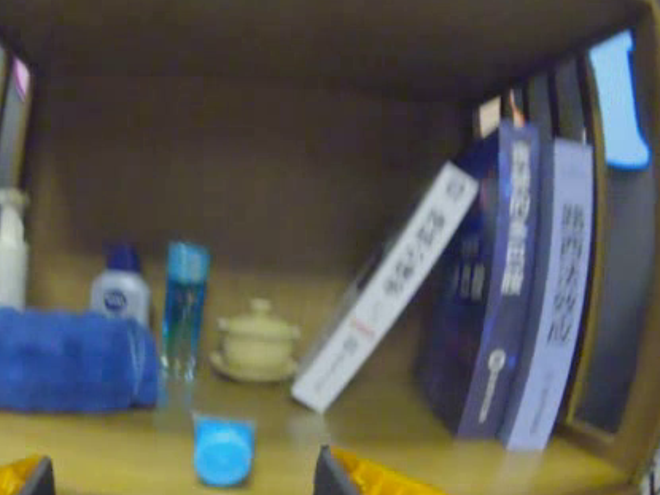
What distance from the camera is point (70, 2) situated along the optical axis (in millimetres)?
357

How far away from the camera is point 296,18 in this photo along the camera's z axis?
40.9cm

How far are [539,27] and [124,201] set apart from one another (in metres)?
0.465

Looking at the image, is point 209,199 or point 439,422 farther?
point 209,199

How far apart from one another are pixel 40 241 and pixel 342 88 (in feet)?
1.306

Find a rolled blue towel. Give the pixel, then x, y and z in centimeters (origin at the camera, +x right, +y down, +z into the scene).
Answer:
[40,358], at (-18.8, 8.6, 29.8)

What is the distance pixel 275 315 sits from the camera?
1.849ft

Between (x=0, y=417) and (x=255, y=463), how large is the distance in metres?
0.171

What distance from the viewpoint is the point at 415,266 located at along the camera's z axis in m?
0.416

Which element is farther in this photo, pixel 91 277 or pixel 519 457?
pixel 91 277

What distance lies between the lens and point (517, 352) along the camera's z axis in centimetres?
36.4

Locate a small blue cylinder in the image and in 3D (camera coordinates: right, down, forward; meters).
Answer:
(223, 451), at (-0.050, 0.120, 0.245)

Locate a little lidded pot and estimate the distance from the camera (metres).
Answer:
(256, 339), 0.454 metres

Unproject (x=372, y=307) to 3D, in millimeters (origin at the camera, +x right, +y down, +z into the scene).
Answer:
(35, 54, 414)

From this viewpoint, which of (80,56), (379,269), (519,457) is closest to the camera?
(519,457)

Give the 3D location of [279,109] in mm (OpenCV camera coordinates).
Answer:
(-52, -180, 573)

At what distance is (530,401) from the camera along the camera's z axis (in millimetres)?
343

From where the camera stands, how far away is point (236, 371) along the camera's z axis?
45.2 centimetres

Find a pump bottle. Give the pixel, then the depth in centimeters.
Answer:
(7, 252), 42.2 centimeters

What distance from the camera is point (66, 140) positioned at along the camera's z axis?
20.58 inches

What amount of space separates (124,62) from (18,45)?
120mm
